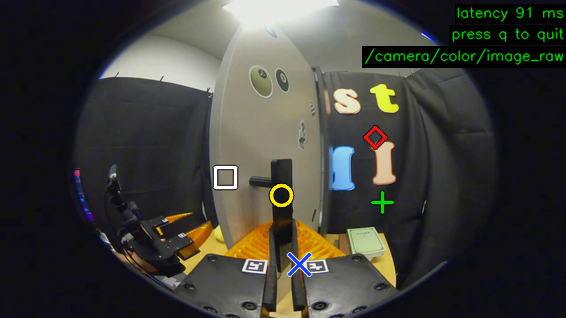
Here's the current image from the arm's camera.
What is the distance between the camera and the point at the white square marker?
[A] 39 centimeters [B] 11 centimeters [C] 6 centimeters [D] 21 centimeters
B
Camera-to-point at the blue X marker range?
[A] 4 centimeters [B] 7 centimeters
B
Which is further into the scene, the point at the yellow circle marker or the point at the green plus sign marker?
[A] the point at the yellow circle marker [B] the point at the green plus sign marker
B
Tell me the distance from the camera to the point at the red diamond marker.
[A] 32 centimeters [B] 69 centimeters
B
